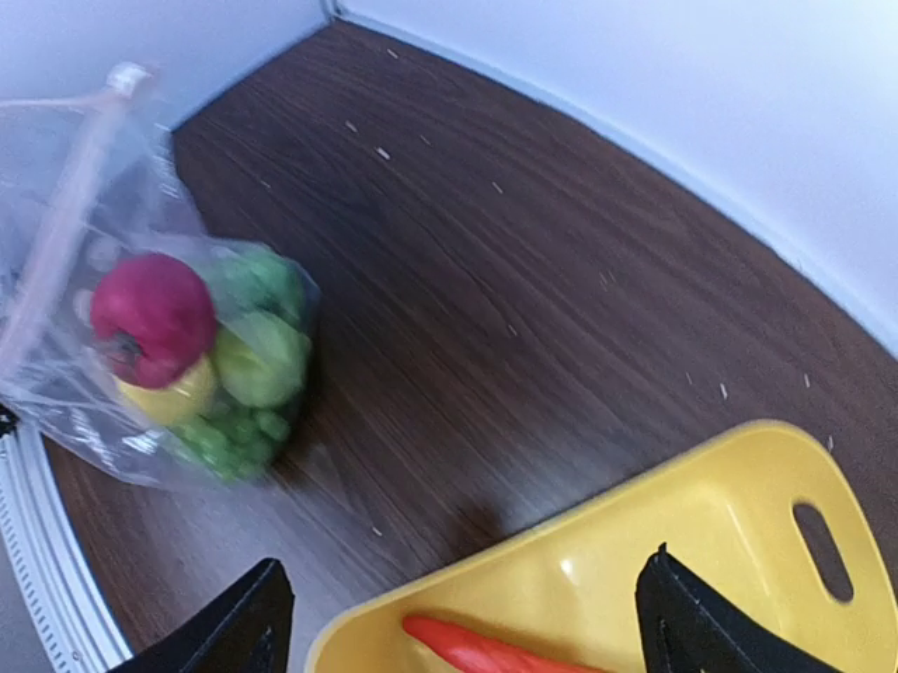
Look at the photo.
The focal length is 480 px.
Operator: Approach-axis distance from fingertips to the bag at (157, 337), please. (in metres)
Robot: 0.125 metres
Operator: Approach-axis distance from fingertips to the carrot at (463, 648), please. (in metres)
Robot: 0.099 metres
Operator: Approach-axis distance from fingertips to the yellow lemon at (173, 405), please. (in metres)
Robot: 0.149 metres
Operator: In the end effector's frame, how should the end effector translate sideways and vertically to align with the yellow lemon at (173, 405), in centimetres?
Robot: left 17.3 centimetres, down 5.4 centimetres
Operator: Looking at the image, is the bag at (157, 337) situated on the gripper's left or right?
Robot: left
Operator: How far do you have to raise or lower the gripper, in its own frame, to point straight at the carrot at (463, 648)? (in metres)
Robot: down 0.211 metres
